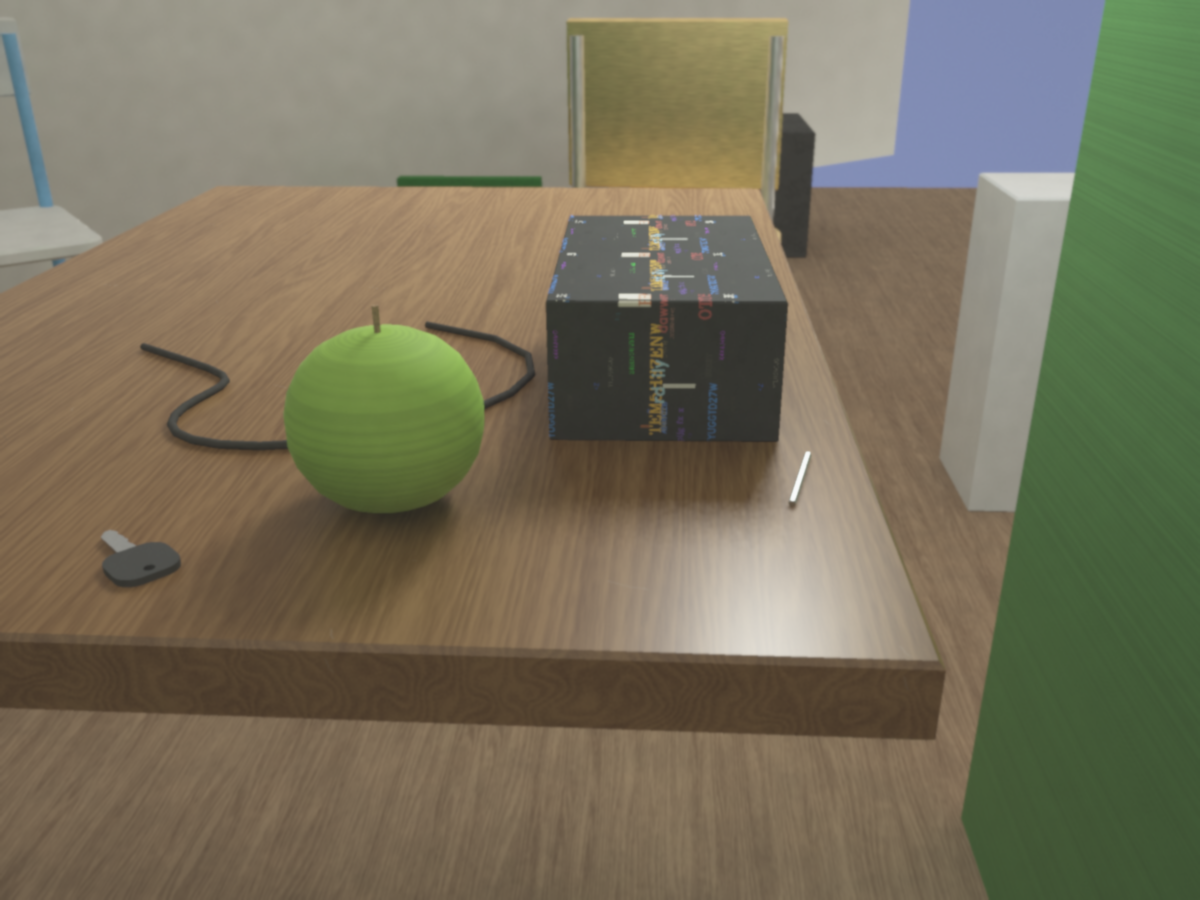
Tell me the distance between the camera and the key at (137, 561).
0.370 m

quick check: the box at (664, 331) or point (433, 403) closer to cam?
Point (433, 403)

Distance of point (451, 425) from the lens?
0.380 m

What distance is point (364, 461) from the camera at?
0.370 m

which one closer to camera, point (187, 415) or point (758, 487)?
Point (758, 487)

